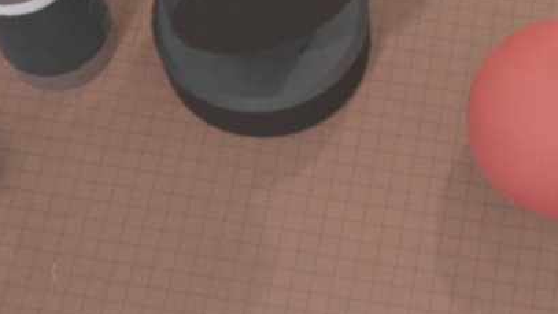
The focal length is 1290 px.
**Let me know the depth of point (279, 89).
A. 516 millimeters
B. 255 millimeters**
A.

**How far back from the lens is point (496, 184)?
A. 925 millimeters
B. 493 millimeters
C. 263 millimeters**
B.

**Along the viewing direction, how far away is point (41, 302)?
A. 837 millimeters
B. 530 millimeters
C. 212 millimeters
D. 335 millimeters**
B.

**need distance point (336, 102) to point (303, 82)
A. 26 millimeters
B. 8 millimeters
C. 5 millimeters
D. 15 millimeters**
A.

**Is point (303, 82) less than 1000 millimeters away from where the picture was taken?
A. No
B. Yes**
B.

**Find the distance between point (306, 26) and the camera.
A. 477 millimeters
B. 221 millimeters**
A.

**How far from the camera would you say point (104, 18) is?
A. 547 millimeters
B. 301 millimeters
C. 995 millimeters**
A.

